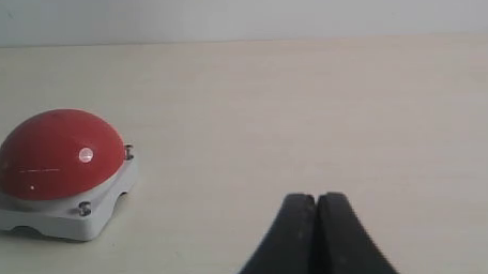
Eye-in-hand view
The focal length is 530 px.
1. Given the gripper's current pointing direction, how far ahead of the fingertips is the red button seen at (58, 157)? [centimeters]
24.0
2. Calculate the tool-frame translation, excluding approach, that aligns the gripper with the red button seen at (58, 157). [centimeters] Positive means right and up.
-17.9, -11.0
